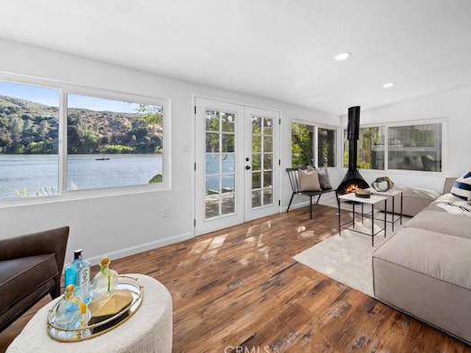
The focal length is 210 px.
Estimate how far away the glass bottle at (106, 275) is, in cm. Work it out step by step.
Edge pixels: (105, 256), (103, 295)
Physical size ≈ 20.6 cm
Size in the image = √((105 - 103)² + (295 - 256)²) = 39 px
Depth = focal length · physical size / size in the image = 210 · 20.6 / 39 = 110.9 cm
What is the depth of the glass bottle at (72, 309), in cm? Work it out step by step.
Edge pixels: (71, 284), (70, 339)
Physical size ≈ 24.5 cm
Size in the image = √((71 - 70)² + (339 - 284)²) = 55 px
Depth = focal length · physical size / size in the image = 210 · 24.5 / 55 = 93.5 cm
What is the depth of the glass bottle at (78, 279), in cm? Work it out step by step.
Edge pixels: (81, 249), (81, 299)
Physical size ≈ 25.6 cm
Size in the image = 299 - 249 = 50 px
Depth = focal length · physical size / size in the image = 210 · 25.6 / 50 = 107.5 cm
